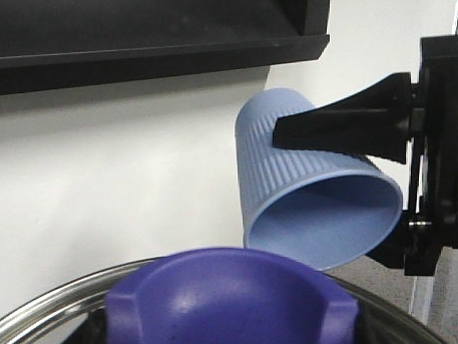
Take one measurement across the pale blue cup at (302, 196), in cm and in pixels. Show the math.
Actual size ~ 11.0 cm
Opposite edges: (236, 134), (363, 254)
Size in pixels = sqrt((363 - 236)**2 + (254 - 134)**2) = 175 px
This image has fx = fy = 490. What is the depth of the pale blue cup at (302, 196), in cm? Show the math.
Depth = focal length * actual size / size in pixels = 490 * 11.0 / 175 = 30.8 cm
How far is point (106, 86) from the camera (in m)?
0.404
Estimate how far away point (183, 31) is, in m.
0.379
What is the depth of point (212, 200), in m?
0.521
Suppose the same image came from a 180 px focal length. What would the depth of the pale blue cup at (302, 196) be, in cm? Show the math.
Depth = focal length * actual size / size in pixels = 180 * 11.0 / 175 = 11.3 cm
